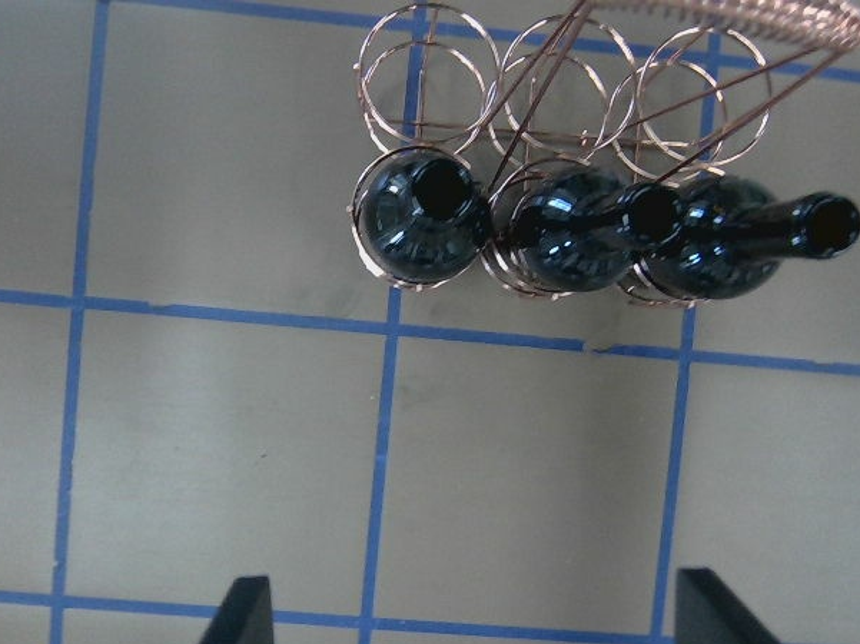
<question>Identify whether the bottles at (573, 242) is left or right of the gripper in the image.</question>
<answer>right</answer>
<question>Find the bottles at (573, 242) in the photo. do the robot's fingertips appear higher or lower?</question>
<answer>lower</answer>
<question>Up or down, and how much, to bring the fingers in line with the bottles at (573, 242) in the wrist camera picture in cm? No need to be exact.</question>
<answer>9 up</answer>
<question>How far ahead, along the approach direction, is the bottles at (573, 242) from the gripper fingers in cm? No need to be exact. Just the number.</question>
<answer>19</answer>
